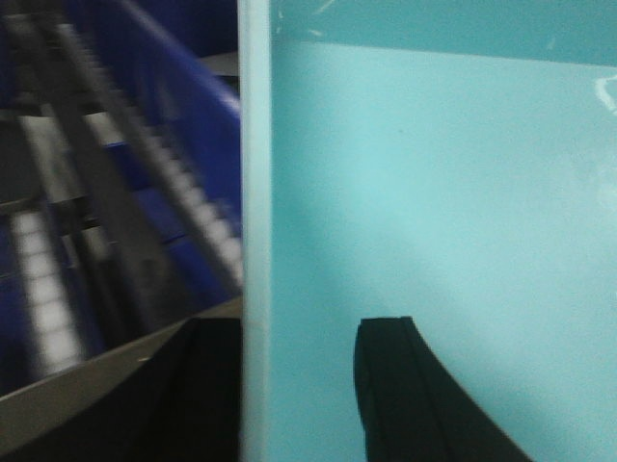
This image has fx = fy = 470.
Which lies at the greater depth: the spot at <221, 345> or the spot at <503, 238>? Tell me briefly.
That would be the spot at <503, 238>.
Depth reading at the spot at <168, 413>? Round it. Tell me briefly.
I'd estimate 8 cm.
checking depth order, the spot at <221, 150> or the spot at <385, 124> nearer the camera? Tell me briefly.
Going with the spot at <385, 124>.
From the camera, how far is the spot at <543, 383>? Round it. Tell me briefly.
It's roughly 18 cm from the lens.
At what distance from the camera does the spot at <126, 212> appear? Round it. Tell me briefly.
Its depth is about 50 cm.
Estimate, in the real 3D scene, the distance from the spot at <385, 124> to the spot at <221, 150>. Round it. Tell me briefly.
30 cm or so.
Tell me how far it is between the spot at <168, 413> and the spot at <543, 383>. Round it. Tell me briefly.
Looks like 15 cm.
